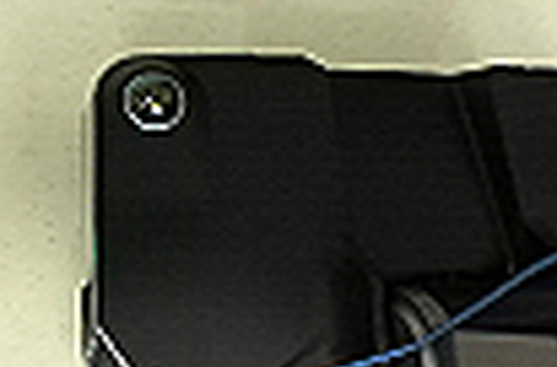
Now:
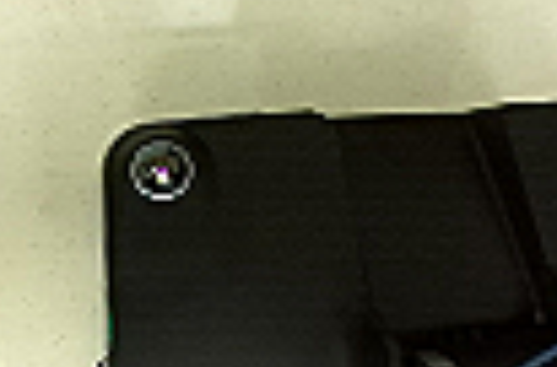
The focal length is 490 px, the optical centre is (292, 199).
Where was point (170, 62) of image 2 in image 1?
[159, 11]
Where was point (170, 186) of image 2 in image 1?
[163, 116]
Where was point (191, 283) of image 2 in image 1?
[180, 214]
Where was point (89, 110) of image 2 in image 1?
[74, 53]
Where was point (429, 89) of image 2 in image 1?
[415, 58]
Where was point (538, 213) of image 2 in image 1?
[516, 168]
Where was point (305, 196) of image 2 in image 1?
[296, 137]
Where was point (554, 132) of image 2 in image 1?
[536, 94]
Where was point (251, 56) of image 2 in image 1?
[241, 12]
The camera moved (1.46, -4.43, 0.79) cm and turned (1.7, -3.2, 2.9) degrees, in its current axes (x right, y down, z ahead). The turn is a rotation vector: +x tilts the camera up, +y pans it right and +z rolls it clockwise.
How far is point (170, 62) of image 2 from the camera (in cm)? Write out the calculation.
Match in image 1: (159, 11)
Lens distortion: small
With the camera's turn undone = (159, 11) rotated by (-1.7, 3.2, -2.9) degrees = (181, 36)
Shift in y = 36 - 62 = -26 px
Pixels from centre = 36 - 199 = -163 px
Depth = (focal length × move down - pixels from centre × move ahead) / shift = (490 × (-4.43) - (-163) × 0.79) / (-26) = (-2170.7 - (-128.77)) / (-26) = -2041.93 / (-26) = 78.5 cm
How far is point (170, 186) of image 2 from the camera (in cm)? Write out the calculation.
Match in image 1: (163, 116)
Lens distortion: small
With the camera's turn undone = (163, 116) rotated by (-1.7, 3.2, -2.9) degrees = (189, 138)
Shift in y = 138 - 186 = -48 px
Pixels from centre = 138 - 199 = -61 px
Depth = (focal length × move down - pixels from centre × move ahead) / shift = (490 × (-4.43) - (-61) × 0.79) / (-48) = (-2170.7 - (-48.19)) / (-48) = -2122.51 / (-48) = 44.2 cm
